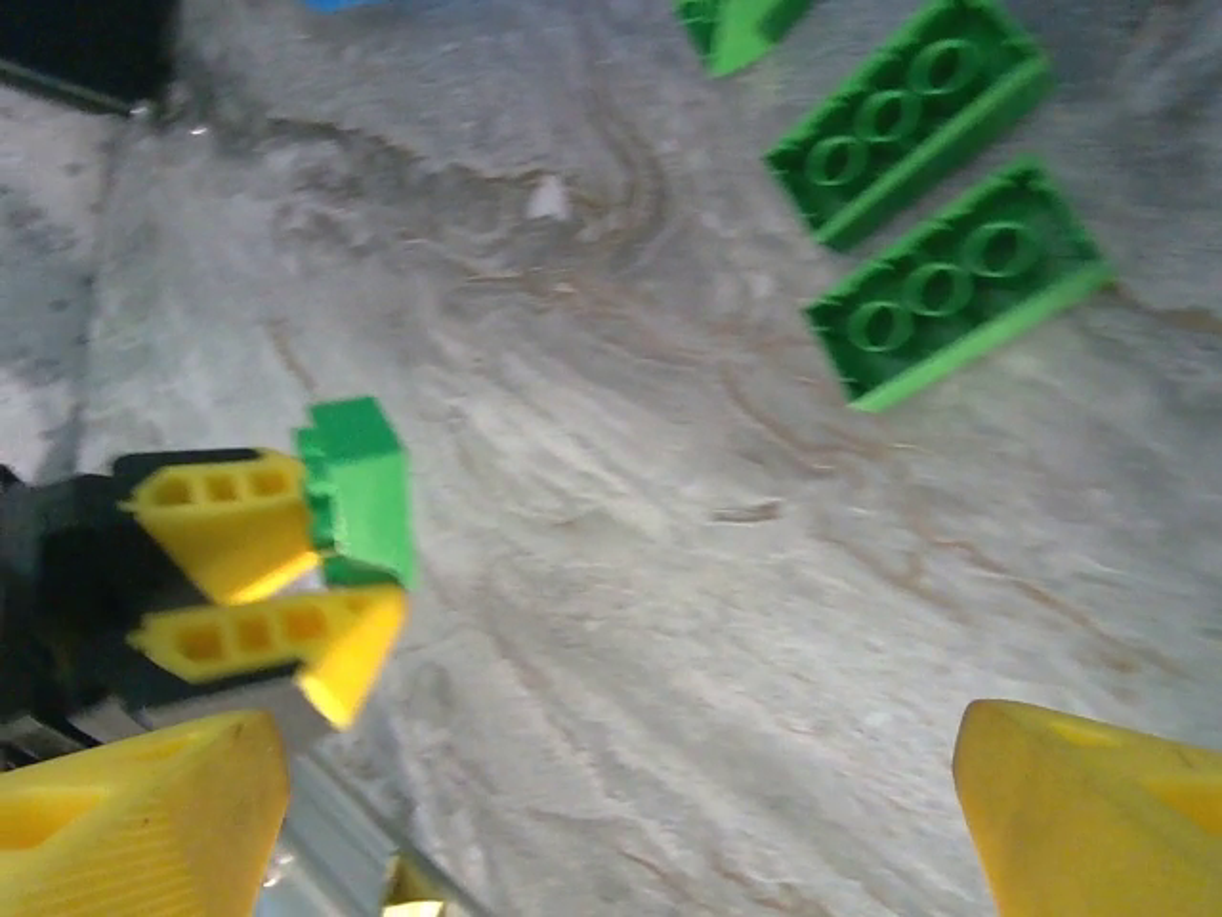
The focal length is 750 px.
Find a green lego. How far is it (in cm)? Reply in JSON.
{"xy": [961, 71], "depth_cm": 18.0}
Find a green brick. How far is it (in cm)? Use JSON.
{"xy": [354, 459], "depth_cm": 18.6}
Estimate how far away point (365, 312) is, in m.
0.37
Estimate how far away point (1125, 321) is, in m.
0.17
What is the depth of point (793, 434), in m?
0.23
